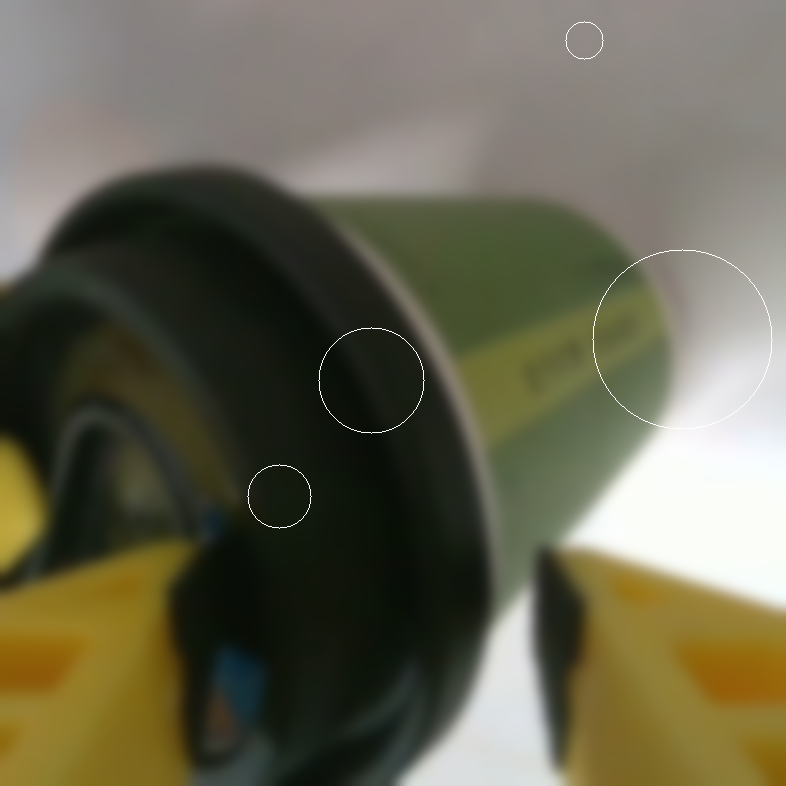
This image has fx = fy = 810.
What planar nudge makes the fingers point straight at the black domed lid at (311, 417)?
left 0.8 cm, then up 2.1 cm
